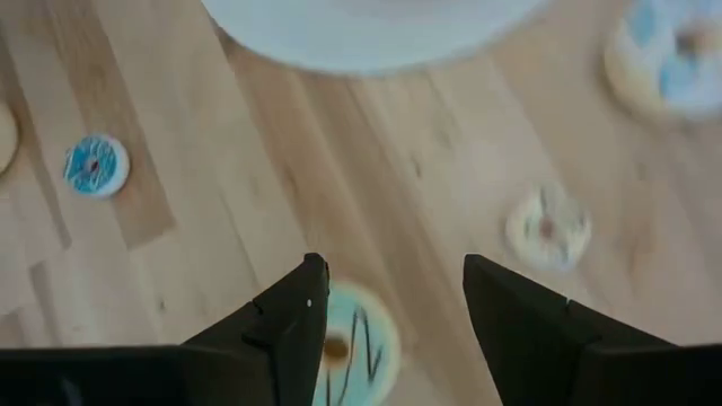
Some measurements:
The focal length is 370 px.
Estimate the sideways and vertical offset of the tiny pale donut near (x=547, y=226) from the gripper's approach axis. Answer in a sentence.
Move the gripper 10.2 centimeters right and 3.4 centimeters down.

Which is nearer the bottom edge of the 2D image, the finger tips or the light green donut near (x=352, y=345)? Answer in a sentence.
The light green donut near (x=352, y=345) is closer to the bottom edge than the finger tips.

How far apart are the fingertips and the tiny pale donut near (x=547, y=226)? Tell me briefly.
About 15.1 centimeters straight-line.

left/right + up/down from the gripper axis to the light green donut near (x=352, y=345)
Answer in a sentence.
Jog 1.6 centimeters left and 10.0 centimeters down.

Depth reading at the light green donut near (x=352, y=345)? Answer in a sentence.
That's 21.9 centimeters.

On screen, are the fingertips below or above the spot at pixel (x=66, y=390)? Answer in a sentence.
The fingertips appear above the spot at pixel (x=66, y=390) in the picture.

